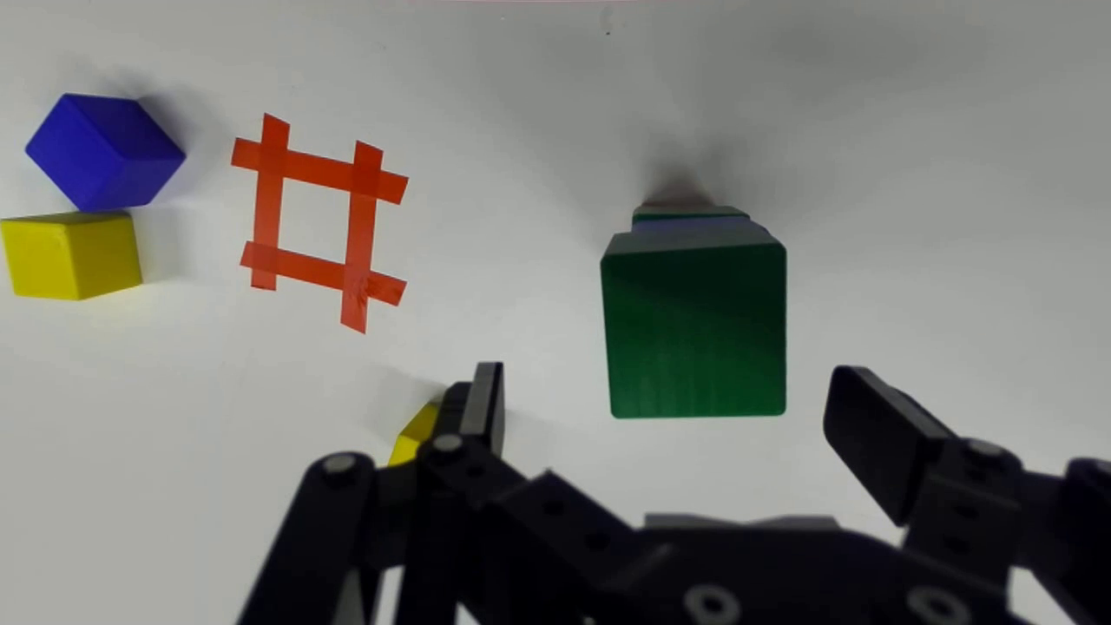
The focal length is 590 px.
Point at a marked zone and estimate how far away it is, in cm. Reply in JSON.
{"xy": [318, 223], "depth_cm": 39.2}
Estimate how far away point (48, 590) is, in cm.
52.2
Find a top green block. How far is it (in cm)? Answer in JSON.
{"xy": [694, 330], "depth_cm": 16.4}
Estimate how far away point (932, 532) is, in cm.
8.7
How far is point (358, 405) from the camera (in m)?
0.42
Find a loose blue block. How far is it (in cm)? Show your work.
Position in the image: (103, 154)
Edge pixels: (62, 190), (145, 111)
Span in pixels = √((145 − 62)² + (190 − 111)²) = 115 px
Actual span ≈ 7.1 cm
Distance from the camera = focal length × actual span ÷ span in pixels = 590 × 7.1 ÷ 115 = 36.4 cm
